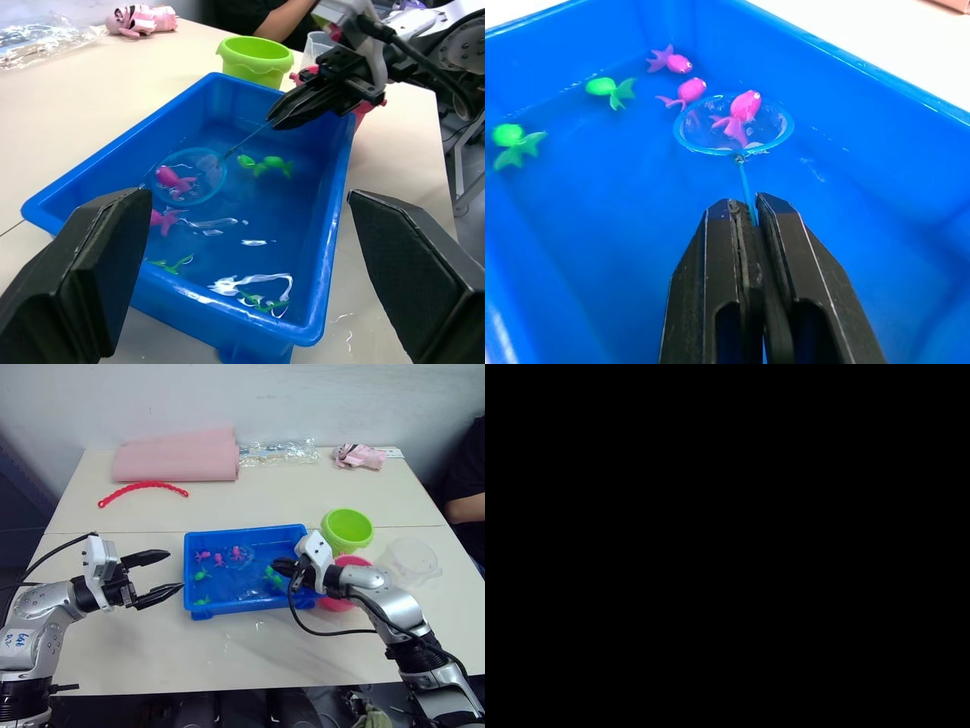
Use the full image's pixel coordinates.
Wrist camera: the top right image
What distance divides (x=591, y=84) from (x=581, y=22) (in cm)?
4.3

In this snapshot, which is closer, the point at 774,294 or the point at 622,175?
the point at 774,294

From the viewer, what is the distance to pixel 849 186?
18.8cm

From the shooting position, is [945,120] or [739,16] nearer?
[945,120]

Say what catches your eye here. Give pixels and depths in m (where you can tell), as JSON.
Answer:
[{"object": "net", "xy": [733, 126]}, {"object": "pink fish", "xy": [743, 109], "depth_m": 0.184}]

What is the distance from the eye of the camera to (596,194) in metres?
0.184

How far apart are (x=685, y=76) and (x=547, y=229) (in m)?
0.157

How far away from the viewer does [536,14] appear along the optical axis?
194 mm

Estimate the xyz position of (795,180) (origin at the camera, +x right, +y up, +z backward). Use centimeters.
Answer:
(4.4, -0.1, -19.2)

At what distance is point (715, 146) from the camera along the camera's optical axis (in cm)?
17.3

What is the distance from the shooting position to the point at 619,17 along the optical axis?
8.70 inches

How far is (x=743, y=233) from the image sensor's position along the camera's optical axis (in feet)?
0.238

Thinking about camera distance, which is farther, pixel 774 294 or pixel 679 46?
pixel 679 46

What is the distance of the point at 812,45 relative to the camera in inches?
6.67

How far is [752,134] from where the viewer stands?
177 millimetres

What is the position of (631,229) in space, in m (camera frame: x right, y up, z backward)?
(-0.056, -0.029, -0.170)

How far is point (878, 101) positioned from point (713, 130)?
9.3 cm
